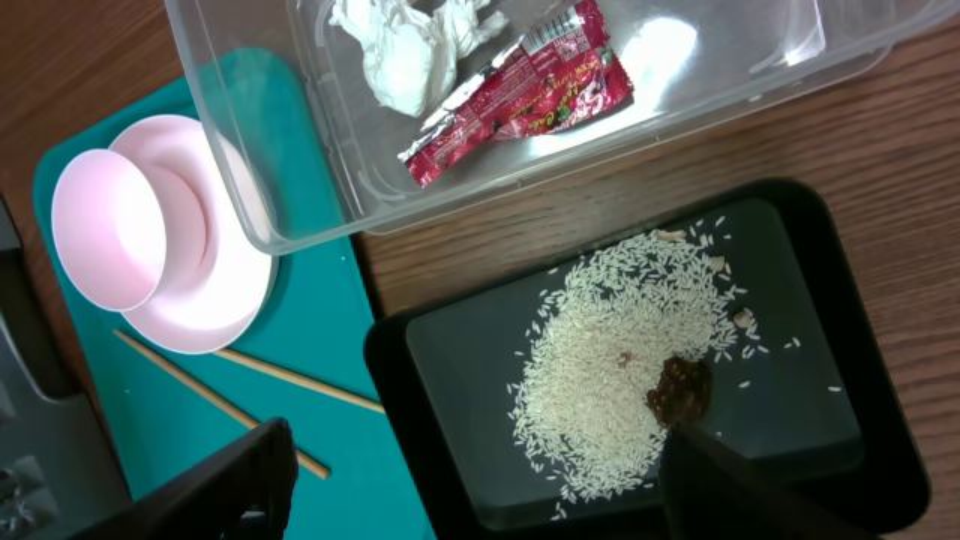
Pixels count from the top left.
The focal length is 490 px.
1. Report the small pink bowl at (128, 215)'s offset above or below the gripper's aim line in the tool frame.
For the arm to point straight at the small pink bowl at (128, 215), its up/down shift in gripper coordinates is 56 millimetres down.
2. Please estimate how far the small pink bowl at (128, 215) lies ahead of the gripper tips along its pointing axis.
313 millimetres in the pointing direction.
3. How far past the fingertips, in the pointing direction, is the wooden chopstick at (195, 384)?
Estimated 264 millimetres.
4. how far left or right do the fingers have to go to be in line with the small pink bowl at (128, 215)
Something like 294 millimetres to the left.
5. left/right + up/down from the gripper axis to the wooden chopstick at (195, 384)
The gripper should go 243 millimetres to the left and 193 millimetres down.
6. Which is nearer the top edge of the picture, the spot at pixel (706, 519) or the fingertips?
The fingertips are closer to the top edge than the spot at pixel (706, 519).
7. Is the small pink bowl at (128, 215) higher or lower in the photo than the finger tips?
The small pink bowl at (128, 215) is higher in the photo.
